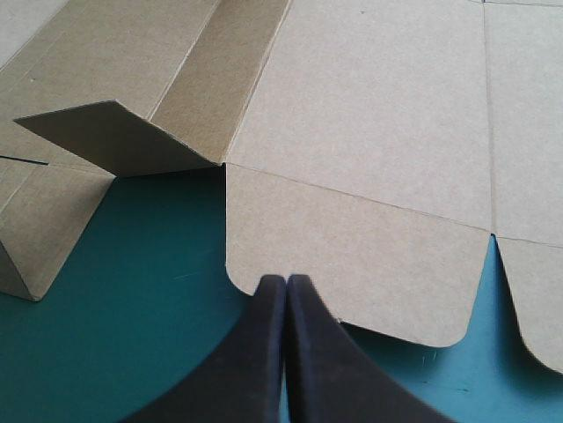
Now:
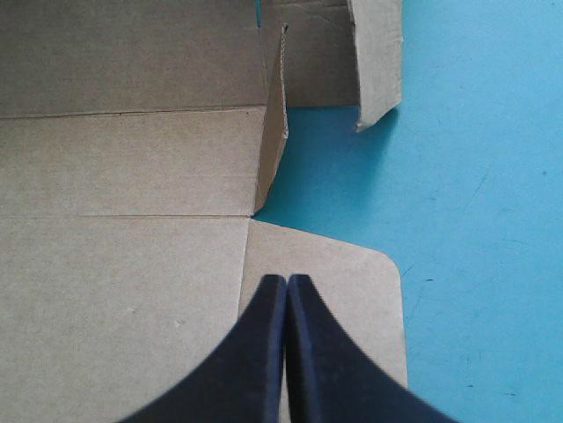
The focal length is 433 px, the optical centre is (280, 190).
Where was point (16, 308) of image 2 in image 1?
out of view
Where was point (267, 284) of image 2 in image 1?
on the gripper
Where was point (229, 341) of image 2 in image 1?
on the gripper
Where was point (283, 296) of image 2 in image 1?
on the gripper
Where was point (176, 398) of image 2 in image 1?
on the gripper
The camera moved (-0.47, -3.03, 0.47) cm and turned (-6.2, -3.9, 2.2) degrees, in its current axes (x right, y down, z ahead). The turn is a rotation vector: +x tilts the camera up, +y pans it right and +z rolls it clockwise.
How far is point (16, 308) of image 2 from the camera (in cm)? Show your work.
Same point in image 1: out of view, so can't triangulate
Depth ≈ 29.2 cm
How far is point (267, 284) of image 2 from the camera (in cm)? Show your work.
Same point in image 1: it moves with the camera, so can't triangulate
Depth ≈ 11.0 cm
